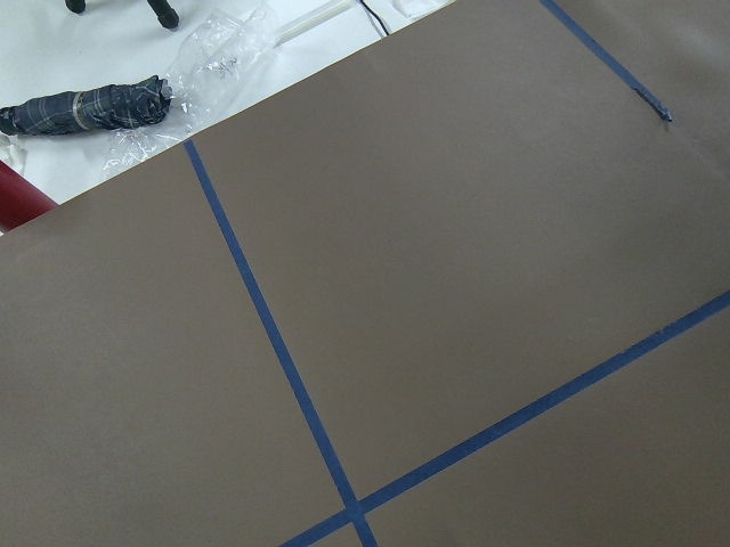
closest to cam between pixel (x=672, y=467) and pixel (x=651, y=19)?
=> pixel (x=672, y=467)
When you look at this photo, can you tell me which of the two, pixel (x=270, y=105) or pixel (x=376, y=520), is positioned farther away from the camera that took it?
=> pixel (x=270, y=105)
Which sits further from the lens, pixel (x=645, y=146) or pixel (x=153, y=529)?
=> pixel (x=645, y=146)
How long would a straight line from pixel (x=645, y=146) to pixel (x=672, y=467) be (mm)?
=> approx. 269 millimetres
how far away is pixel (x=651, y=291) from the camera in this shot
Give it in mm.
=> approx. 416 millimetres
